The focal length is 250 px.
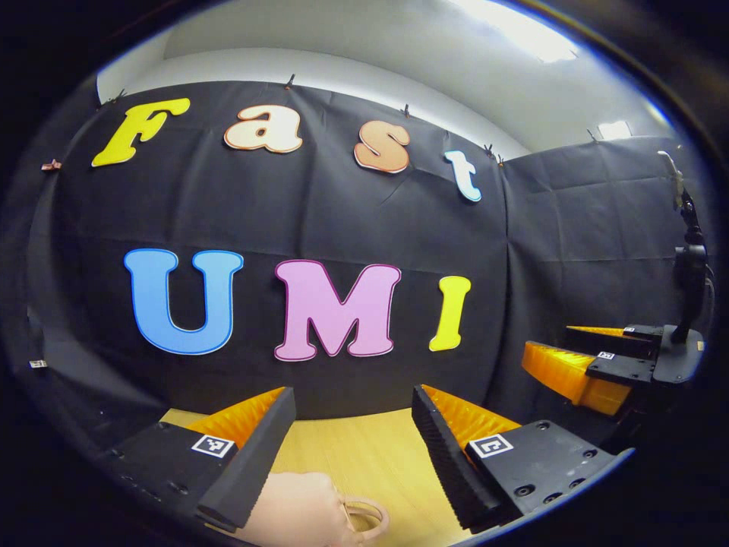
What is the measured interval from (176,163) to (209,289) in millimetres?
445

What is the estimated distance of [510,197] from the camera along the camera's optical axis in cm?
104.9

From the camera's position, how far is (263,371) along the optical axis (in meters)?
0.59

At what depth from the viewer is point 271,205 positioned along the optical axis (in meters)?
0.60

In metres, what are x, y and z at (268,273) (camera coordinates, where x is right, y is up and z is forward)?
(-0.250, 0.000, 0.598)

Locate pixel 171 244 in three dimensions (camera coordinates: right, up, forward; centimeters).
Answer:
(-50.2, 9.1, 48.3)

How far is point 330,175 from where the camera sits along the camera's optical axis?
67.1 centimetres

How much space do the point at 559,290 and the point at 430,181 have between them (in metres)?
0.78

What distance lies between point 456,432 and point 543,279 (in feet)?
3.73

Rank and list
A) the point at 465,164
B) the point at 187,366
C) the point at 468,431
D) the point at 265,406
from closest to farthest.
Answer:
the point at 468,431
the point at 265,406
the point at 187,366
the point at 465,164

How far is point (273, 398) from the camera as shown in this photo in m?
0.11

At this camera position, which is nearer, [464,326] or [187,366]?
[187,366]

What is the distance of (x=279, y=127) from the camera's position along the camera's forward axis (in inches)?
24.15

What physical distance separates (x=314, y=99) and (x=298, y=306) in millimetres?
856

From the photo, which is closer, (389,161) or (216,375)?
(216,375)

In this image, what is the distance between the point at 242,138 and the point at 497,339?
1319 millimetres

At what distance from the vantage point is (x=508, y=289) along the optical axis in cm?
101.0

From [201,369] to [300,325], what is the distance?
1.105 ft

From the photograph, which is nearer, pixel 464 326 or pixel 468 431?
pixel 468 431

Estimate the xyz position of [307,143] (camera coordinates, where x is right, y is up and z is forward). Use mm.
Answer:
(-173, 467, 650)

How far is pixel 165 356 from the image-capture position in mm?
478

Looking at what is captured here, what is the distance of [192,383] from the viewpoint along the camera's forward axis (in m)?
0.52

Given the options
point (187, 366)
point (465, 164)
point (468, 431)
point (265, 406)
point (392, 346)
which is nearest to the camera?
point (468, 431)
